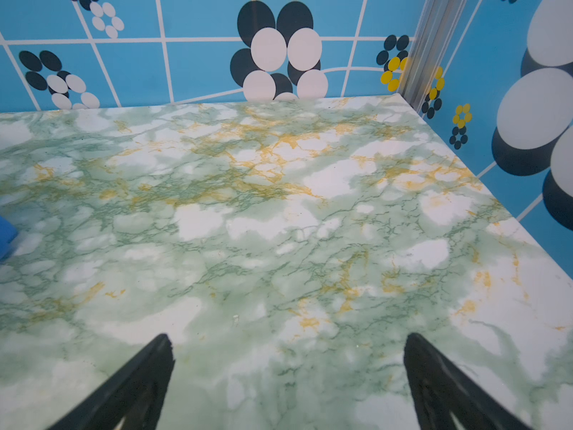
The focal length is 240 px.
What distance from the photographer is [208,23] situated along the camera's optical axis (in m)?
0.332

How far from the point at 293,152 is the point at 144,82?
0.893 ft

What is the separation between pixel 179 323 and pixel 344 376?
0.115 meters

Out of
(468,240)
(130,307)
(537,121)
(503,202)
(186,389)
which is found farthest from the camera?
(503,202)

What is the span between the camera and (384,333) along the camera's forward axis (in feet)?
0.561

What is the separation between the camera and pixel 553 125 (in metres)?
0.253

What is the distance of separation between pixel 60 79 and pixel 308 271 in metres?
0.452

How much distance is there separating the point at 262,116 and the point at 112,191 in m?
0.210

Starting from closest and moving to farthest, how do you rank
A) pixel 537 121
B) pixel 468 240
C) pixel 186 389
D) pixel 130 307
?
pixel 186 389, pixel 130 307, pixel 468 240, pixel 537 121

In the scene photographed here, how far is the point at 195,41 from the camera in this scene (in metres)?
0.343

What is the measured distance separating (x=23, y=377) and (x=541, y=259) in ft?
1.290

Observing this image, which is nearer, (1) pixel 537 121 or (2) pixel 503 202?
(1) pixel 537 121

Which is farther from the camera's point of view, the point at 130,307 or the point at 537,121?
the point at 537,121

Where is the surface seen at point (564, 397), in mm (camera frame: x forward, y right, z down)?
(152, 169, 105)

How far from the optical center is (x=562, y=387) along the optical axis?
6.14 inches

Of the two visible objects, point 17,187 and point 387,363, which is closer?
point 387,363

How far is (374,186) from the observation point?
0.264m

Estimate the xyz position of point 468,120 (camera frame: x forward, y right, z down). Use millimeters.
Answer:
(350, 262, -128)

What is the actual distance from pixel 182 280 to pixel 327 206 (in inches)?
5.73

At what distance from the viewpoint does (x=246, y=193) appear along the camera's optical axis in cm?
24.9

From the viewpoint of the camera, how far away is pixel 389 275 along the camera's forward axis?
19.9cm

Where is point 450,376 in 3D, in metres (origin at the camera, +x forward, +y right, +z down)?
(0.070, 0.046, 0.043)

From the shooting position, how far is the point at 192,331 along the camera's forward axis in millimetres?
166
